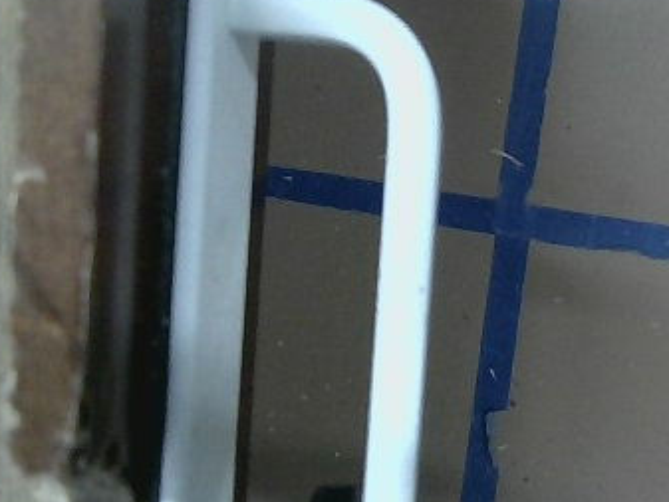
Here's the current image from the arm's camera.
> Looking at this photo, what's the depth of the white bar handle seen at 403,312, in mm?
132
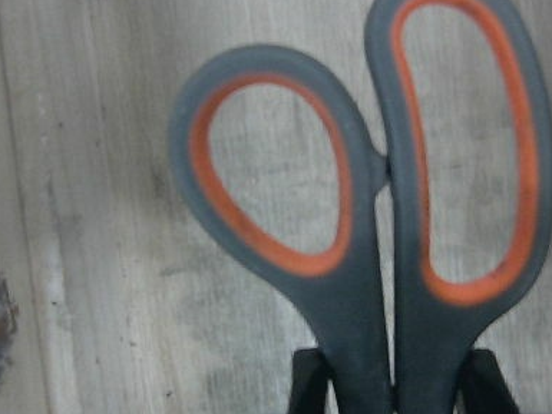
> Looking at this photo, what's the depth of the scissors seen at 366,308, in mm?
140
